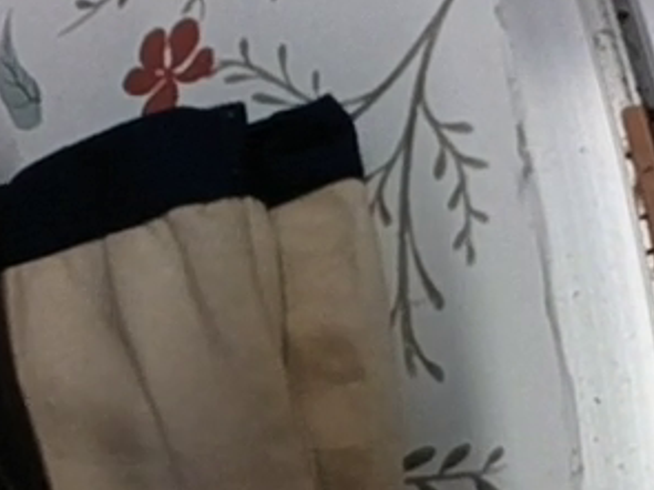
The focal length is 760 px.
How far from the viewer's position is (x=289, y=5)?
4.80 inches

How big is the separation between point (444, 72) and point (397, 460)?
56mm

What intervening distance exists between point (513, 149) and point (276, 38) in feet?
0.144

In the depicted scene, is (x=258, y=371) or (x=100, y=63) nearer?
(x=258, y=371)

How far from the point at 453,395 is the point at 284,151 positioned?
0.142ft

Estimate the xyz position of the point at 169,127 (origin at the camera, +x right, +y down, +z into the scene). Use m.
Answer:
(-0.025, -0.019, 0.119)

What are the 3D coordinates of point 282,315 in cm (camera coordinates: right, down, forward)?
(-0.6, 1.0, 10.3)

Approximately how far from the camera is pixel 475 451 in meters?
0.095

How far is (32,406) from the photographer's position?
113 mm

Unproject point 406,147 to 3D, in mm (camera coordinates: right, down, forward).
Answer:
(11, -14, 108)

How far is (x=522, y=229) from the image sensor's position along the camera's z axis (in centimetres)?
10.0

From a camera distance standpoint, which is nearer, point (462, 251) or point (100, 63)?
point (462, 251)

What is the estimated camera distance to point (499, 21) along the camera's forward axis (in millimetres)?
108

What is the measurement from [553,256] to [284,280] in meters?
0.037

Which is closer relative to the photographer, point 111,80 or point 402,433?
point 402,433

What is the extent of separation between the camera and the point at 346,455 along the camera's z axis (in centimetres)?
9.7

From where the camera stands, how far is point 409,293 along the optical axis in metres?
0.103

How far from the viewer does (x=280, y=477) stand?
0.312 ft

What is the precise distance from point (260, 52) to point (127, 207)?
3.3 cm

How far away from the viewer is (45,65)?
5.52 inches

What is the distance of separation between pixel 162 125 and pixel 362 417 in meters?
0.057
